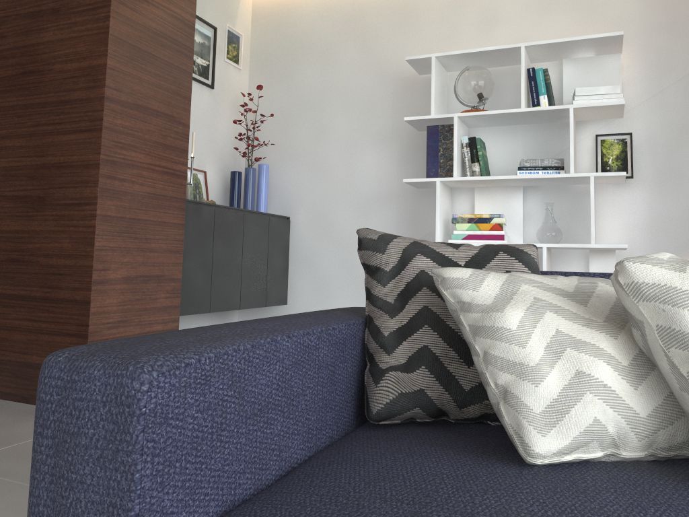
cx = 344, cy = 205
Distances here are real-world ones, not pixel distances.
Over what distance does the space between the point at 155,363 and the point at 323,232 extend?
3.23 metres

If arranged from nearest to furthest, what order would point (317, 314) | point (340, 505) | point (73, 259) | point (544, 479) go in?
1. point (340, 505)
2. point (544, 479)
3. point (317, 314)
4. point (73, 259)

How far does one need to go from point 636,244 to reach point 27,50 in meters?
3.14

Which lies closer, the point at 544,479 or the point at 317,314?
the point at 544,479

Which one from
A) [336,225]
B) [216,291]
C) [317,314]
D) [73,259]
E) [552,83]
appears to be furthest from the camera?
[336,225]

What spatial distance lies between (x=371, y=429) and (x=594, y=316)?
46cm

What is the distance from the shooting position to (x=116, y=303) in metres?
2.50

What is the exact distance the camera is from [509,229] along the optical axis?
3.39 m

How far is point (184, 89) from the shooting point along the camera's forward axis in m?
2.92

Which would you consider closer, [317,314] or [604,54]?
[317,314]

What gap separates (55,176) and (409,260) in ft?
6.21

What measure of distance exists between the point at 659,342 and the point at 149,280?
2.23 meters

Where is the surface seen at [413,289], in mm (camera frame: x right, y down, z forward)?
(139, 170, 1196)

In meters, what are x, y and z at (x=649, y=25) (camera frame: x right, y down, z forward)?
(1.66, -0.98, 3.24)

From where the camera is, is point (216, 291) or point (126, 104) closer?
point (126, 104)

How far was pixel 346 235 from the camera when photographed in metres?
3.83

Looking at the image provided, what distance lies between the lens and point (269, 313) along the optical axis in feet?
13.1

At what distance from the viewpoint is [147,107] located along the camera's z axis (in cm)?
269

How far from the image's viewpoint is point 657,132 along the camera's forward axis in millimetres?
3166

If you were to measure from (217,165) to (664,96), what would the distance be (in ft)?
8.73

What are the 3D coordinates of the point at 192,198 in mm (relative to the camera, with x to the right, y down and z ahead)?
(-923, -43, 3598)

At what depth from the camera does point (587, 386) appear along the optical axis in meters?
0.91

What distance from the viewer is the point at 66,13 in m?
2.60
